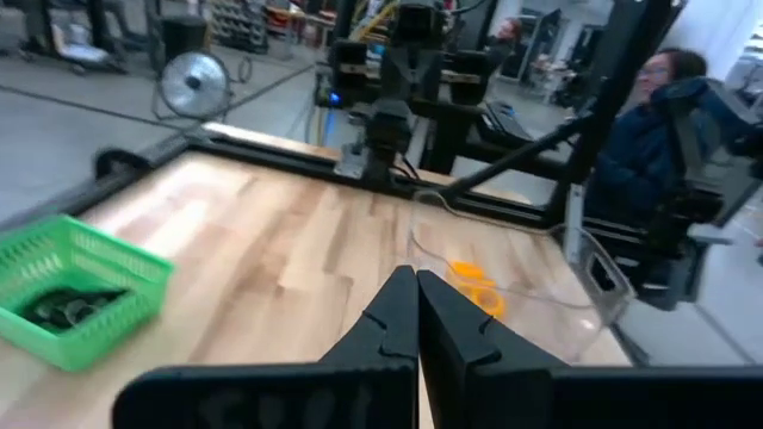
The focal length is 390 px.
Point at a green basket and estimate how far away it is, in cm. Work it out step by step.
Pixel: (56, 254)
Opposite edges: (41, 358), (99, 231)
Apparent span = √((99 - 41)² + (358 - 231)²) = 140 px
Real span ≈ 13.0 cm
Depth = focal length · real span / apparent span = 390 · 13.0 / 140 = 36.2 cm
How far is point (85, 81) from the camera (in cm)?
343.9
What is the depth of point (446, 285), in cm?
9.3
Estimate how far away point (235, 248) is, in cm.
51.0
